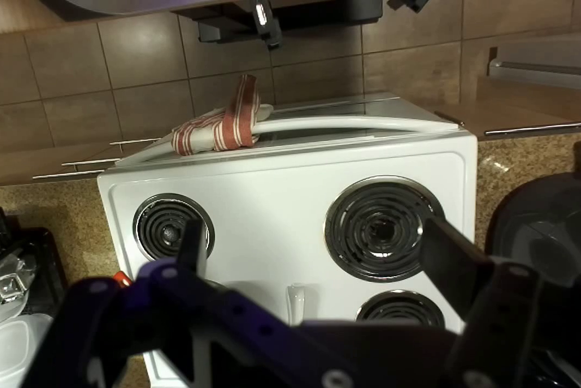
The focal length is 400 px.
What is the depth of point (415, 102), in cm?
152.9
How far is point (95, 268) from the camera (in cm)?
98.1
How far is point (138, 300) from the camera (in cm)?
11.2
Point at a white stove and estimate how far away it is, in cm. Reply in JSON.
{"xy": [313, 202], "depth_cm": 80.5}
